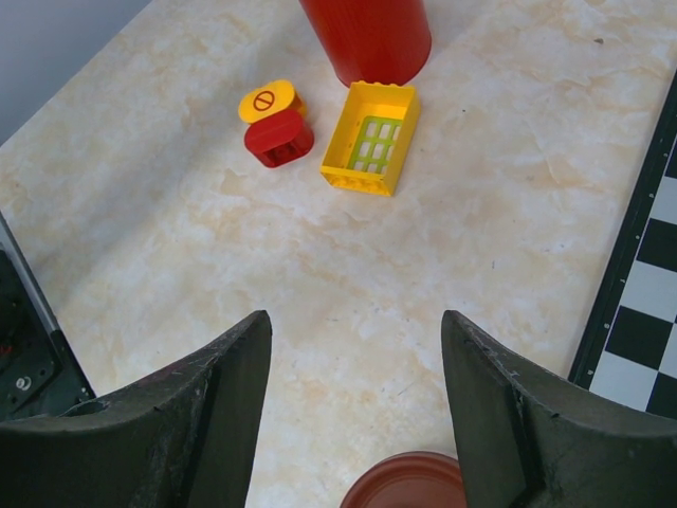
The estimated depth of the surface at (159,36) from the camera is 23.8 in.
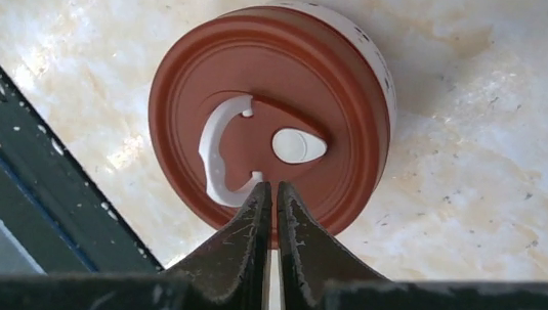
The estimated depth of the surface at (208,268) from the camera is 3.1 in.
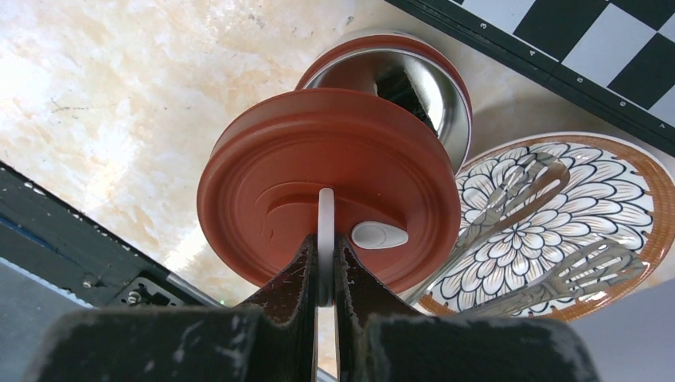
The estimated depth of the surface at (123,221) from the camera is 13.0 in.
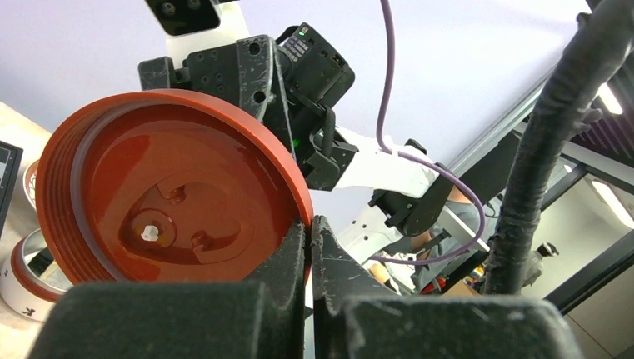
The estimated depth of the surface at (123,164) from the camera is 5.9 in.
